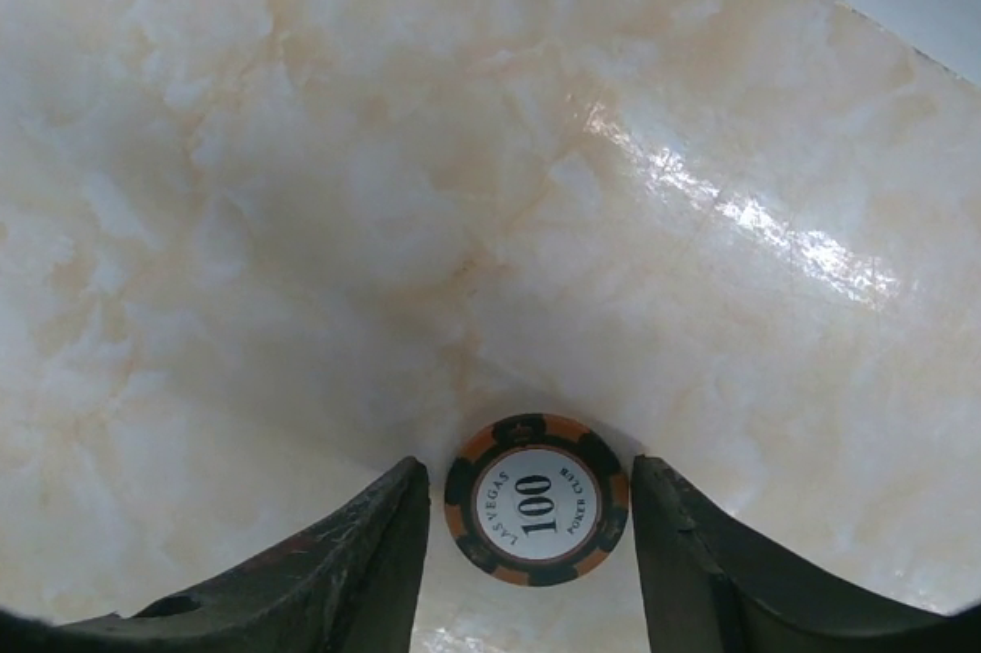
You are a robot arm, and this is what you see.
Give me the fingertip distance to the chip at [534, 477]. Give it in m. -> 0.002 meters
